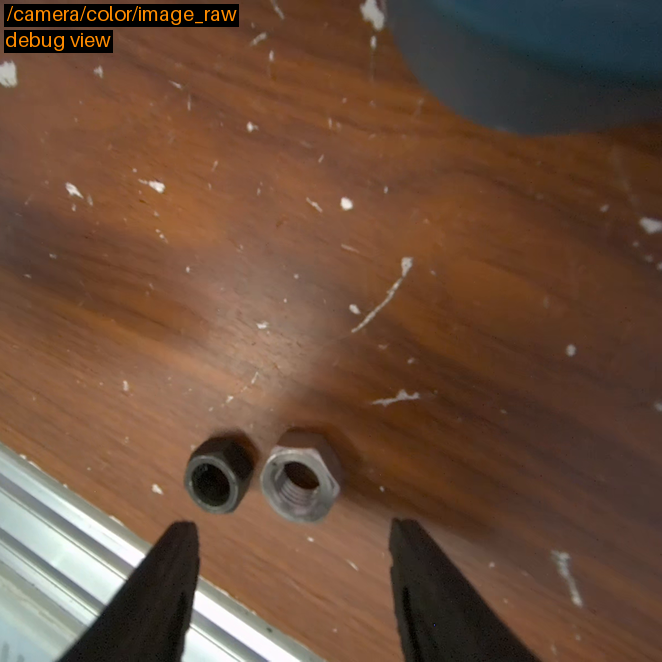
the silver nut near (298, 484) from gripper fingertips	3.3 cm
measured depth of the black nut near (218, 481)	13.3 cm
